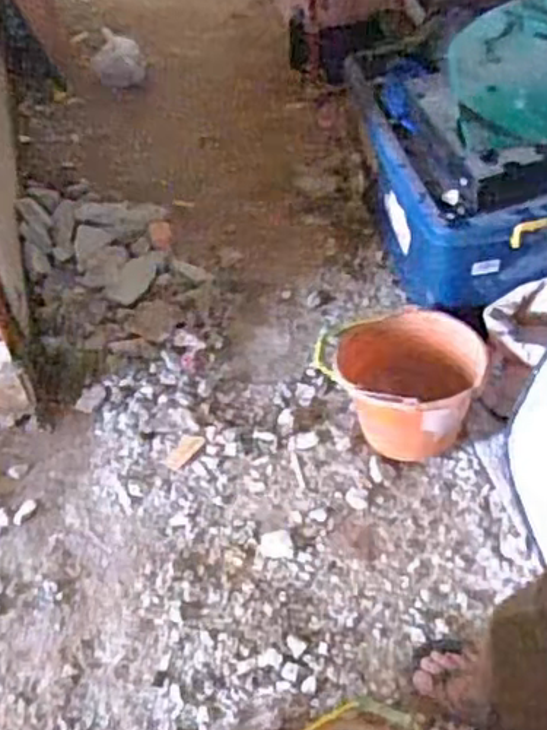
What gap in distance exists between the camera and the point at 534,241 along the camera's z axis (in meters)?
1.576

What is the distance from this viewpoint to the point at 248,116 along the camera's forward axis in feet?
7.572

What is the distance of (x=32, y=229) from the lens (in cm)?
201.9

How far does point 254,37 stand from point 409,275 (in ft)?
3.362

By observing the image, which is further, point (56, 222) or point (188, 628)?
point (56, 222)

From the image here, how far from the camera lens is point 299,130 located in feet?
7.429

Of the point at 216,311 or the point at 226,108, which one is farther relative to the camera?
the point at 226,108

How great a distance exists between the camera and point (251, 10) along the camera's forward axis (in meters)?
2.552

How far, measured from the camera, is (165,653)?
58.90 inches

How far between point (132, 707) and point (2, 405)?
2.171ft

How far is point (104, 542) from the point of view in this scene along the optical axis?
5.417ft

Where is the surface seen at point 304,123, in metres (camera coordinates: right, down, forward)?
(0.081, -0.639, 2.268)

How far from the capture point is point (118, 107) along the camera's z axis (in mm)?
2343

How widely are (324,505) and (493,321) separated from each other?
0.491 m

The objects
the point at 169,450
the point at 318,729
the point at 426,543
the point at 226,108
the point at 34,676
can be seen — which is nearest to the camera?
the point at 318,729

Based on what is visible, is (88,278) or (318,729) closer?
(318,729)

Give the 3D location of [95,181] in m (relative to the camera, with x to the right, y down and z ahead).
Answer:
(-0.444, -0.458, 2.151)

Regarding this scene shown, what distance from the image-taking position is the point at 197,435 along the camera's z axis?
1.819 metres

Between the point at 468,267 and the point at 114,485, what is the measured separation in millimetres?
816

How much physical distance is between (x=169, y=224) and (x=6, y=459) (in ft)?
2.353

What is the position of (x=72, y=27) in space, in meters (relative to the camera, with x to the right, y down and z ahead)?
(-0.560, -0.940, 2.385)

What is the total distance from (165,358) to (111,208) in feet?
1.511

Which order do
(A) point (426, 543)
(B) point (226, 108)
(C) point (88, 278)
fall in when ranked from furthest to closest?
(B) point (226, 108) → (C) point (88, 278) → (A) point (426, 543)
